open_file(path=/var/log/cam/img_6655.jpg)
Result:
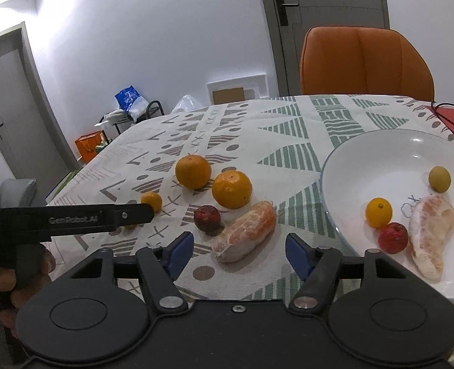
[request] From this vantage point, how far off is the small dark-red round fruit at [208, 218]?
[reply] In this image, the depth of the small dark-red round fruit at [208, 218] is roughly 192 millimeters.
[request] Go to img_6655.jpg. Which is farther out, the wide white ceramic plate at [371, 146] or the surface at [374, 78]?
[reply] Of the wide white ceramic plate at [371, 146] and the surface at [374, 78], the one with the larger depth is the surface at [374, 78].
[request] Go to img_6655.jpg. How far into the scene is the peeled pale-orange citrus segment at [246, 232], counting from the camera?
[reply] Seen from the camera, the peeled pale-orange citrus segment at [246, 232] lies at a depth of 166 millimeters.
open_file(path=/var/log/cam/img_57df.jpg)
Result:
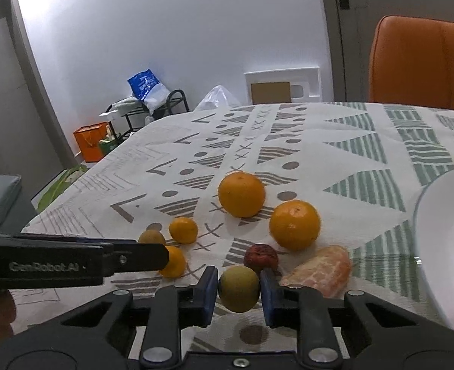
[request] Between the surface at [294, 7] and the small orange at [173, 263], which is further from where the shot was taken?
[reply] Measured from the camera, the farther of the small orange at [173, 263] and the surface at [294, 7] is the surface at [294, 7].
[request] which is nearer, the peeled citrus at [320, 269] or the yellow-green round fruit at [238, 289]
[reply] Checking the peeled citrus at [320, 269] against the yellow-green round fruit at [238, 289], the one with less depth is the yellow-green round fruit.
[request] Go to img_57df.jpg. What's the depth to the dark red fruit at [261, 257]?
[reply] The estimated depth of the dark red fruit at [261, 257] from the camera is 175 millimeters.
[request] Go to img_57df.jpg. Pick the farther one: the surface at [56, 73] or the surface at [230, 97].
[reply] Given the surface at [56, 73] and the surface at [230, 97], the farther one from the lens is the surface at [56, 73].
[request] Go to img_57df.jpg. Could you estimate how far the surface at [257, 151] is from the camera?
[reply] The photo places the surface at [257, 151] at a depth of 330 millimeters.
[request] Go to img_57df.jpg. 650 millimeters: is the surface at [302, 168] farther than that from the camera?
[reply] nope
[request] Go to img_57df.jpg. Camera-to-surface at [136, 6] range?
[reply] The depth at the surface at [136, 6] is 1489 millimeters.
